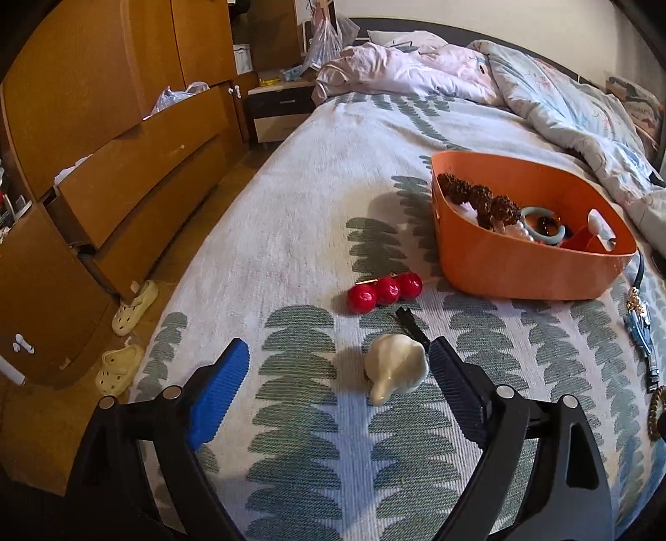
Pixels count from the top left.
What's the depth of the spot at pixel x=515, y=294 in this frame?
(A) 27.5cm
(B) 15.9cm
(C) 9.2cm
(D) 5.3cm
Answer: (B)
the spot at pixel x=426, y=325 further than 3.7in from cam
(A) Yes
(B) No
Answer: (A)
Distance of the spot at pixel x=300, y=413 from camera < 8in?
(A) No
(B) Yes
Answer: (B)
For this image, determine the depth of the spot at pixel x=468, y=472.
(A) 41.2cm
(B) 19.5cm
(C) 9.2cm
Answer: (C)
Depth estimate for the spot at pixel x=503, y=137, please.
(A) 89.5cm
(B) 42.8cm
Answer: (B)
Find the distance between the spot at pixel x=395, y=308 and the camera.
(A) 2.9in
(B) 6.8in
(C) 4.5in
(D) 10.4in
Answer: (B)
